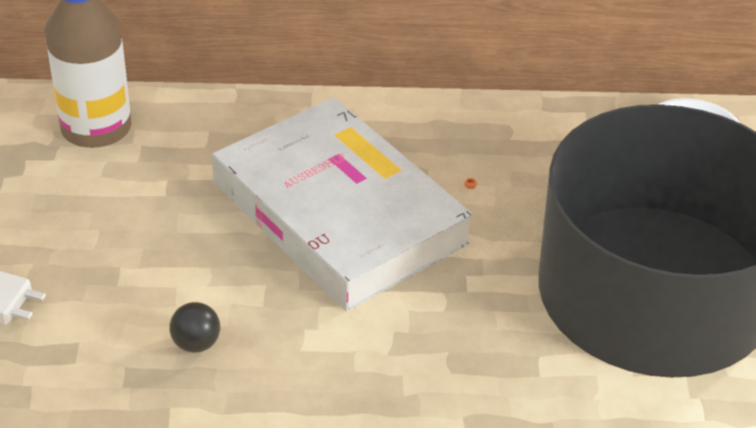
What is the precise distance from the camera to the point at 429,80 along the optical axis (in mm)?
1776

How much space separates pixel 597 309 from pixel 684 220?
0.621 ft

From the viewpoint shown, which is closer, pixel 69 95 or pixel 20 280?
pixel 20 280

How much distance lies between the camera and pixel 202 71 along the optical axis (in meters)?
1.768

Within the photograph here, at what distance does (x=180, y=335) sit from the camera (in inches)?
44.70

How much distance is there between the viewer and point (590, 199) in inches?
49.84

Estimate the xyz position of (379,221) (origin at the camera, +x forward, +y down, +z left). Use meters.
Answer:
(1.225, 0.006, -0.001)

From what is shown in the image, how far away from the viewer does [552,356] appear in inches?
45.93

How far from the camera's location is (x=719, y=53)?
1747mm

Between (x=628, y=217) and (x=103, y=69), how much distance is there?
1.553ft

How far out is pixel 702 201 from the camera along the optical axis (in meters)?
1.268

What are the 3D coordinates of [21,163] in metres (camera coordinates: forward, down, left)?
(1.317, -0.045, 0.318)

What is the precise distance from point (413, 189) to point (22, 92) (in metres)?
0.400

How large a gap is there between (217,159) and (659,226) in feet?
1.265

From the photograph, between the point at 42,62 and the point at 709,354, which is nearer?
the point at 709,354

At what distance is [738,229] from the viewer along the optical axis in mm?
1254

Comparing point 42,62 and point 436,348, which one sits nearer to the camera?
point 436,348
